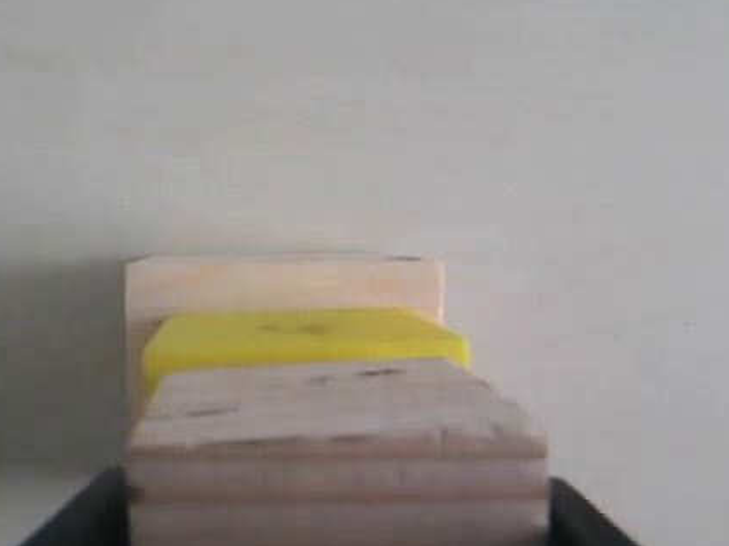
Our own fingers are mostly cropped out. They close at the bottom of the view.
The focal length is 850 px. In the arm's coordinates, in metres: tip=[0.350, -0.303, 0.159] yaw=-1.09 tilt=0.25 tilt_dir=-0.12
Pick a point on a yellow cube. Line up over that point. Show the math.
Yellow cube: pixel (236, 338)
Where the gripper would land: (346, 535)
Error right in the image ≈ -0.014 m
Error up in the image ≈ 0.019 m
Image right, in the arm's axes = (cos(yaw), sin(yaw)) = (cos(-1.09), sin(-1.09)) = (0.462, -0.887)
Image up, in the arm's axes = (-sin(yaw), cos(yaw)) = (0.887, 0.462)
Move = error right × image right + error up × image up = -0.014 × (0.462, -0.887) + 0.019 × (0.887, 0.462) = (0.010, 0.021) m
Target = tip + move = (0.350, -0.303) + (0.010, 0.021) = (0.360, -0.282) m
Length of the move = √(0.010² + 0.021²) = 0.023 m
Lined up already (within 0.02 m)? 0.023 ≥ 0.02, so no
